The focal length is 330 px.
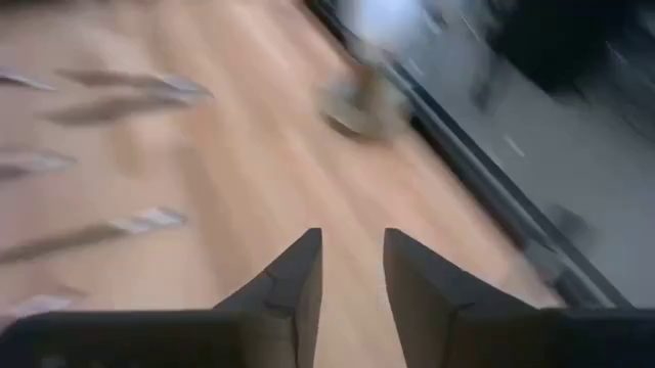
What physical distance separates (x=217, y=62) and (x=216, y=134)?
4.77 inches

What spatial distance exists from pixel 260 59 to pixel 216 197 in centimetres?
21.7

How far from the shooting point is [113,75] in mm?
379

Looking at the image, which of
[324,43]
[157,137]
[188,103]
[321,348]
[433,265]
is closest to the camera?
[433,265]

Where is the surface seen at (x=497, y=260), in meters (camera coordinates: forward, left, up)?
(0.326, -0.172, -0.073)

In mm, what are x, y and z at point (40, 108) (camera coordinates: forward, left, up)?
(337, 292, 79)

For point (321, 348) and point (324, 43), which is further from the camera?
point (324, 43)

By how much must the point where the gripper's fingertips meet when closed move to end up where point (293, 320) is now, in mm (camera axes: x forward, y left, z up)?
(-57, 16, -3)

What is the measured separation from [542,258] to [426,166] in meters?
0.147

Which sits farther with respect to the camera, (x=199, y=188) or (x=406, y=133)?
(x=406, y=133)

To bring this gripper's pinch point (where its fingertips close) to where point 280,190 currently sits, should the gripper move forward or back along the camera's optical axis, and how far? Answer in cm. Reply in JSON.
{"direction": "forward", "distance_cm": 22.1}

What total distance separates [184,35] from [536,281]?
506 millimetres

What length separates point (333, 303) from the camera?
0.911 ft

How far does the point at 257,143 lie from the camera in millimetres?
358

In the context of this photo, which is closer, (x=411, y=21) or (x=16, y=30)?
(x=411, y=21)

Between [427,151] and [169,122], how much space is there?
0.292 meters

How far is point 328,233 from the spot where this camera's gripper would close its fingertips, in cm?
20.5

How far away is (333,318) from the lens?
27.1 centimetres

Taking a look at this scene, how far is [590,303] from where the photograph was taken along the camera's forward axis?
30.1 cm

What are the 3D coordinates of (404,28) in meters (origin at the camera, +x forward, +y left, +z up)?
(0.293, -0.071, 0.141)

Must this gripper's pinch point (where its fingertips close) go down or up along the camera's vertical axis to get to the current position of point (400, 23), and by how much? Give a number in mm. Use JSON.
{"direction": "up", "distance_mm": 161}

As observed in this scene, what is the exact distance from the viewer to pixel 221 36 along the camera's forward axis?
0.451 m

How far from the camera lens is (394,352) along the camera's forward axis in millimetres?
264

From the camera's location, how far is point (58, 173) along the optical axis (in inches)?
11.85

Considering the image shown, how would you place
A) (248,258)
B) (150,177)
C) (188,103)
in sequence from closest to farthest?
1. (248,258)
2. (150,177)
3. (188,103)

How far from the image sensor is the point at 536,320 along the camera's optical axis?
0.043 meters

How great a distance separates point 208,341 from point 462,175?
0.379 m
